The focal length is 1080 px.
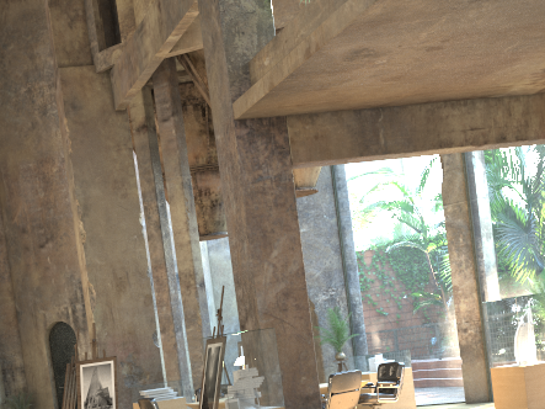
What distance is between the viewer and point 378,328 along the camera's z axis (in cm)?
3676

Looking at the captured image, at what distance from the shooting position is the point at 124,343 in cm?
1848

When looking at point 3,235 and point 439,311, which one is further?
point 439,311

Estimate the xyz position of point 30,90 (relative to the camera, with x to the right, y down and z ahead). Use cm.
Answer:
(-563, -262, 2582)

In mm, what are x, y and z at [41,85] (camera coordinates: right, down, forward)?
(-5352, -2719, 25747)

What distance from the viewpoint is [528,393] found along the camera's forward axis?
13.0 metres

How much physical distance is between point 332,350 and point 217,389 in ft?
99.9

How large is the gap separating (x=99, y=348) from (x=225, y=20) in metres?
7.68

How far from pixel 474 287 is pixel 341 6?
9.09 metres

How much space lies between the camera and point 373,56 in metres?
10.6

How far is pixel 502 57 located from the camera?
11463mm

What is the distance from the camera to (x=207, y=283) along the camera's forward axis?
27072mm

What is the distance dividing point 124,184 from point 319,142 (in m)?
7.05

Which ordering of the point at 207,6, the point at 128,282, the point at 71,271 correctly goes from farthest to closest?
the point at 71,271 → the point at 128,282 → the point at 207,6

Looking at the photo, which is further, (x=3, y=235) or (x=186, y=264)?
(x=3, y=235)

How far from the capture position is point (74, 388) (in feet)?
61.0

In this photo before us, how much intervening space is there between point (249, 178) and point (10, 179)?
49.4ft

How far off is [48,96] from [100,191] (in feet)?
24.9

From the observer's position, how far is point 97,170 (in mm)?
18834

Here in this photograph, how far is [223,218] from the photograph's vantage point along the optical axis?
21.7m

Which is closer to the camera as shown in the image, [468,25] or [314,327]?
[468,25]

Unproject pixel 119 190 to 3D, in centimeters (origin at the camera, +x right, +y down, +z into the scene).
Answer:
(-262, -25, 1891)

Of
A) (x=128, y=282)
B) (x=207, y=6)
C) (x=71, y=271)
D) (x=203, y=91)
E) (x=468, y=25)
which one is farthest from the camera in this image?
(x=71, y=271)
